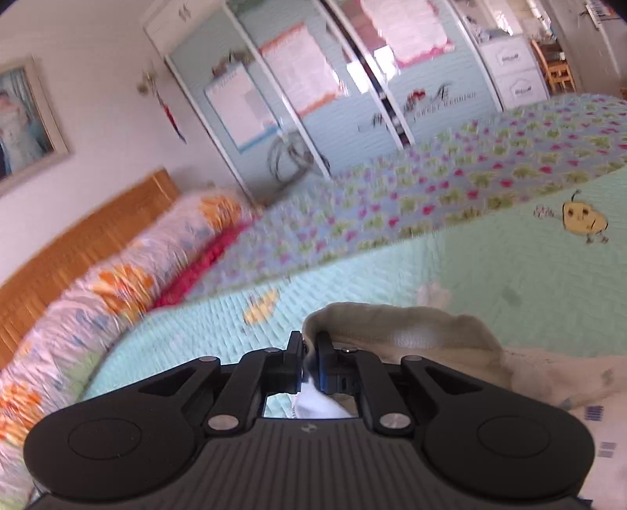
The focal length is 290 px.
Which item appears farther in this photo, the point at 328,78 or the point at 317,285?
the point at 328,78

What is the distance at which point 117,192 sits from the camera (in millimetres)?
1328

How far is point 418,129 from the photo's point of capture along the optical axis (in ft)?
5.471

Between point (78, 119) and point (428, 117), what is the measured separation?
218.0 cm

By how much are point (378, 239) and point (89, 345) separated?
805 mm

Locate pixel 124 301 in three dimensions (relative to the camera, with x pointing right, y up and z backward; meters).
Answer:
(-0.565, -0.105, -0.766)

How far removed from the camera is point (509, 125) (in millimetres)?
653

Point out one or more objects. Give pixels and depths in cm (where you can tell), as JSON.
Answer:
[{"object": "wooden headboard", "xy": [79, 243], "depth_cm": 100.8}, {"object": "mint quilt", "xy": [510, 266], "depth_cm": 29.9}, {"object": "cream garment", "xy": [439, 334]}, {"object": "floral blanket", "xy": [450, 172], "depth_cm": 63.1}]

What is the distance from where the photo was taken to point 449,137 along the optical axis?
84.3 cm

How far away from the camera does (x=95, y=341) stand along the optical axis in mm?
650

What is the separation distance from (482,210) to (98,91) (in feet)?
7.012

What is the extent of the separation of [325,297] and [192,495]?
43.7 cm

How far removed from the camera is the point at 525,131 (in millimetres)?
576

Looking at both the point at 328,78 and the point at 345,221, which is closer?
the point at 345,221

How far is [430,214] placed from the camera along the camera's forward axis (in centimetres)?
52.3

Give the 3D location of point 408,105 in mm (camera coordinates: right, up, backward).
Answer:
(649, 1037, -1598)

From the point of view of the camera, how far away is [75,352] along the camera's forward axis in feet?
1.920

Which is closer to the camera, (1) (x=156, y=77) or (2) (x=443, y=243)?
(2) (x=443, y=243)
